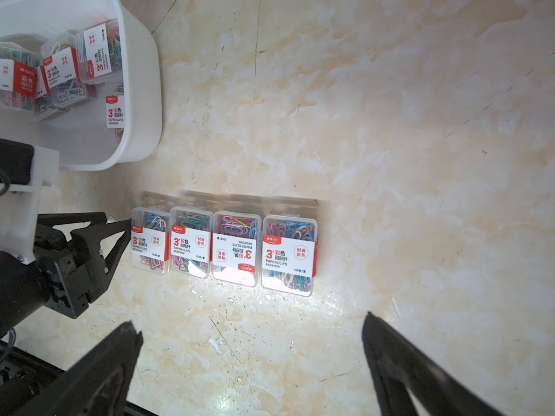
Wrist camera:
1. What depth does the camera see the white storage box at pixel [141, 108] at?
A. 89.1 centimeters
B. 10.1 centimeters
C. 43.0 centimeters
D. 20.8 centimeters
D
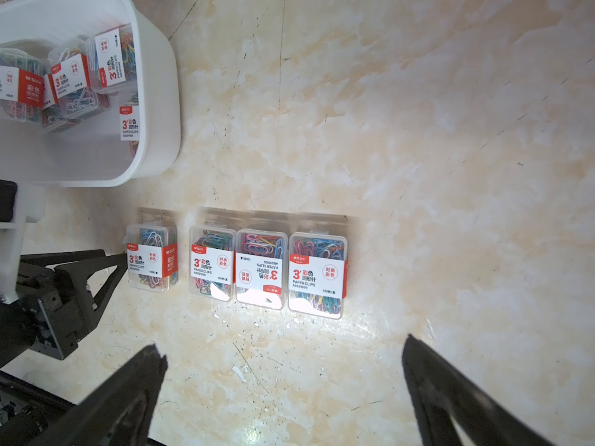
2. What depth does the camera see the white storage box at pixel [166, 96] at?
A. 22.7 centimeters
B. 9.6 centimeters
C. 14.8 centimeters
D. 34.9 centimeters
A
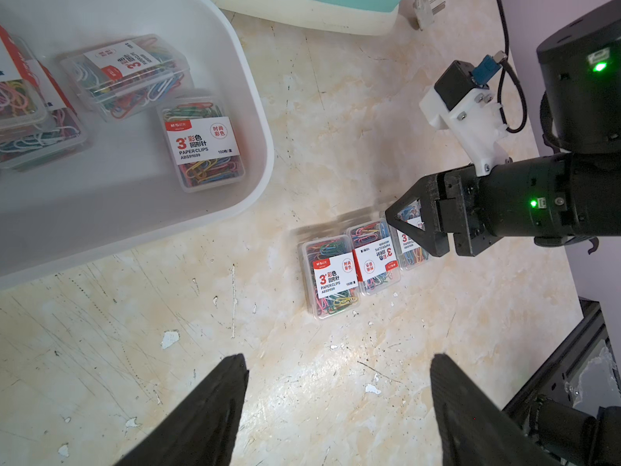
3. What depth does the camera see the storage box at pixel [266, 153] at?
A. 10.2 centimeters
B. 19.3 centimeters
B
